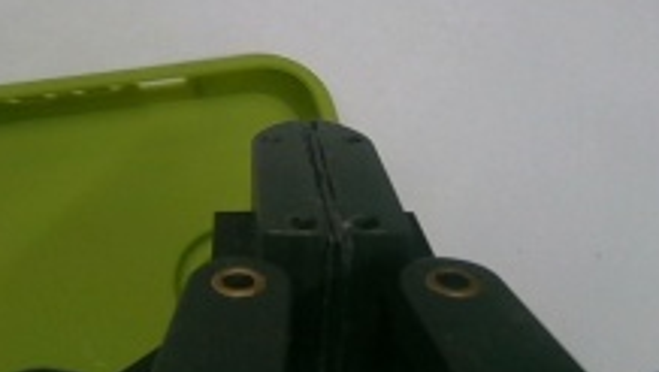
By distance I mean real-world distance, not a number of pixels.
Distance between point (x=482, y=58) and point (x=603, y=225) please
5.1 centimeters
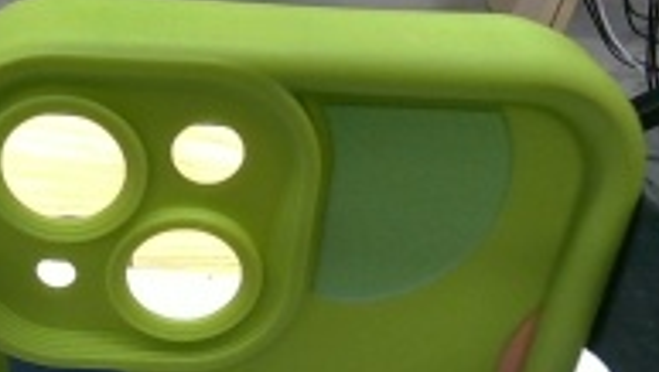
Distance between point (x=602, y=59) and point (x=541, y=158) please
157.9 centimeters
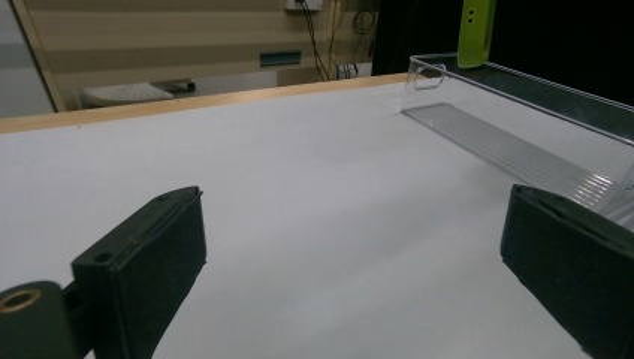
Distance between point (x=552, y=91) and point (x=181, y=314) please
39.9 centimeters
